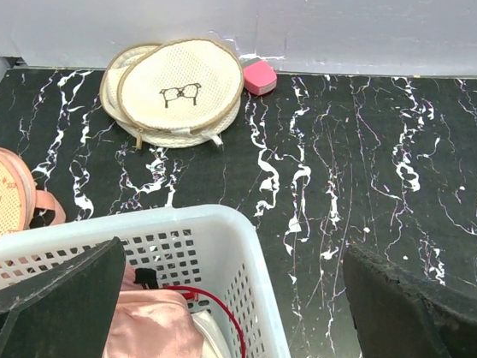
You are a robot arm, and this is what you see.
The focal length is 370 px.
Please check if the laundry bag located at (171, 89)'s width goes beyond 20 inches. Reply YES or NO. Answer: NO
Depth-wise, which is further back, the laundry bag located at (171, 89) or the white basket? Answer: the laundry bag
